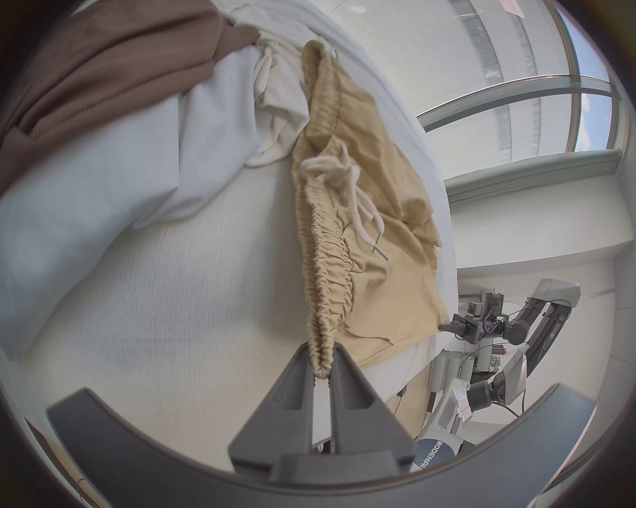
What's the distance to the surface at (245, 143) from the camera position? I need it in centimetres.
11.5 centimetres
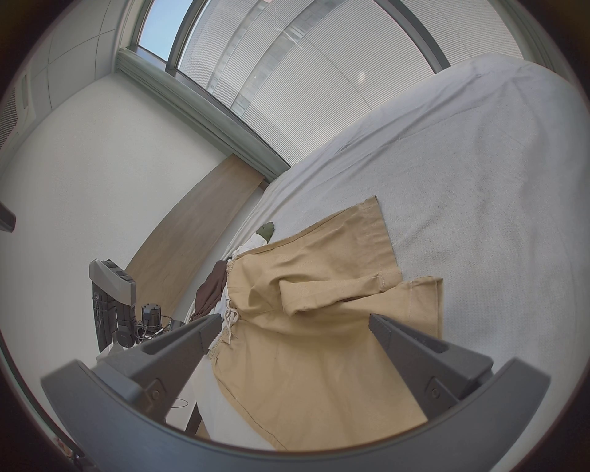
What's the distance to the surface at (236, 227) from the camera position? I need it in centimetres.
122.9 centimetres
